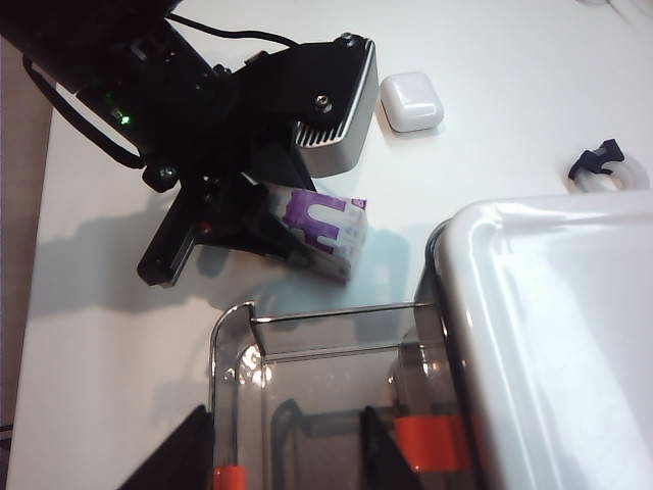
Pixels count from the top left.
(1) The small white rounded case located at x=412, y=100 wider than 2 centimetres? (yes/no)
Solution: yes
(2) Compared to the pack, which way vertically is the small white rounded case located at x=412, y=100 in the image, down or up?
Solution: up
